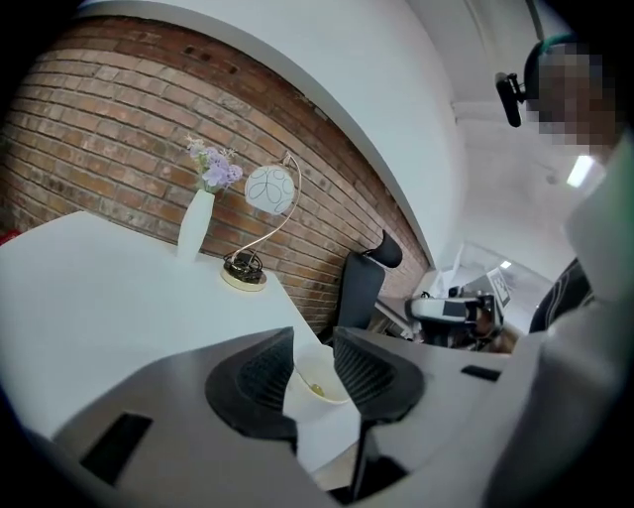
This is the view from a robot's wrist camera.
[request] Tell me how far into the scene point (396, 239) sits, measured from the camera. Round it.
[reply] 118 cm.
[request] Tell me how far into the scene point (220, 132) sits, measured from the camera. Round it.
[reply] 35 cm.
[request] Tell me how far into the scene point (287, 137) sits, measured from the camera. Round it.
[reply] 47 cm.
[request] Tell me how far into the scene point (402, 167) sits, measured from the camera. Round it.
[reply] 68 cm.
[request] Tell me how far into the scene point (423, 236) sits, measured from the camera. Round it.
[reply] 119 cm.
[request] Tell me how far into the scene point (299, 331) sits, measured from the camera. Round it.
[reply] 37 cm.
